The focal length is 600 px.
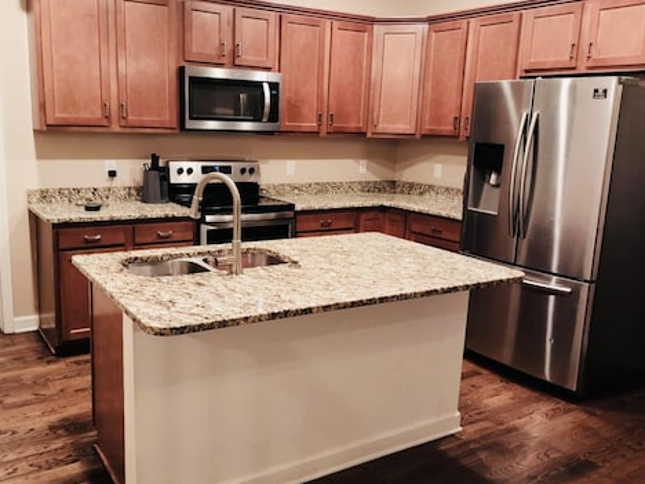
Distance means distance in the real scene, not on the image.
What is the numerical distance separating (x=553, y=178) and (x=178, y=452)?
7.97 feet

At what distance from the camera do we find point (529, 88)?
3.43 m

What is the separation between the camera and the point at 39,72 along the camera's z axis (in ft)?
11.8

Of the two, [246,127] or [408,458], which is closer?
[408,458]

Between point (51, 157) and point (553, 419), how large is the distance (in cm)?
344

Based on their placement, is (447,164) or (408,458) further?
(447,164)

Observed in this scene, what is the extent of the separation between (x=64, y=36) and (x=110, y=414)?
2426 millimetres

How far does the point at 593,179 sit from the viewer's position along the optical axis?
3210mm

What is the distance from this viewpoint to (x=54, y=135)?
3931 millimetres

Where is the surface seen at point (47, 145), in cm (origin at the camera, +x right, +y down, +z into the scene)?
(-183, -64, 392)

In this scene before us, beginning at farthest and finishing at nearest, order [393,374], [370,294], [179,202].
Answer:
1. [179,202]
2. [393,374]
3. [370,294]

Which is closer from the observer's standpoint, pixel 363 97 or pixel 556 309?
pixel 556 309

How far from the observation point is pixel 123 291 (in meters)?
1.97

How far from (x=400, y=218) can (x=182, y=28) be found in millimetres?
2106

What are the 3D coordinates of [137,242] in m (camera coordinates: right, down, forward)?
(-1.17, 0.00, 3.74)

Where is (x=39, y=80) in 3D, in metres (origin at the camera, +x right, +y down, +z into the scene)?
(-1.75, -1.00, 3.62)

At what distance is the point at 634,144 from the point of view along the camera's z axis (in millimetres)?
3240

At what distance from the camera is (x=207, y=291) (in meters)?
2.03

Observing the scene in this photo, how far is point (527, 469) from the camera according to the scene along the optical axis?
2692 millimetres

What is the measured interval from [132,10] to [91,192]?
1.24 meters

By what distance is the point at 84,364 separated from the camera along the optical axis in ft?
11.6

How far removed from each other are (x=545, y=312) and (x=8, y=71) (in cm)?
359

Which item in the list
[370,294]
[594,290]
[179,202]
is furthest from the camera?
[179,202]
